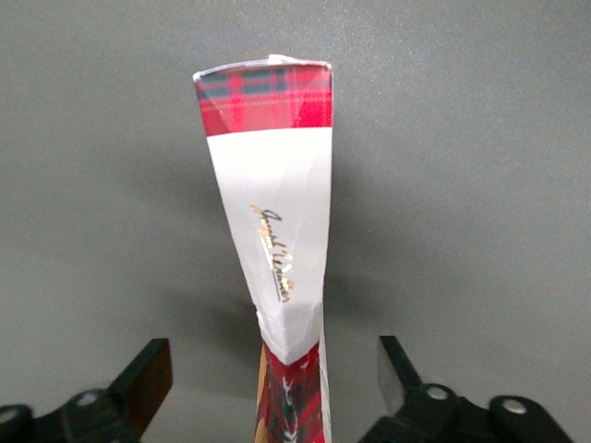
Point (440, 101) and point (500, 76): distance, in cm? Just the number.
3.4
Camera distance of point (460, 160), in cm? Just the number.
21.0
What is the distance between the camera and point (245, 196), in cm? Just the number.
11.3
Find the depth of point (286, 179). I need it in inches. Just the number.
4.4
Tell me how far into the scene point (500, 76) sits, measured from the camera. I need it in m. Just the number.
0.197
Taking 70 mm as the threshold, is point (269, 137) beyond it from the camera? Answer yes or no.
yes
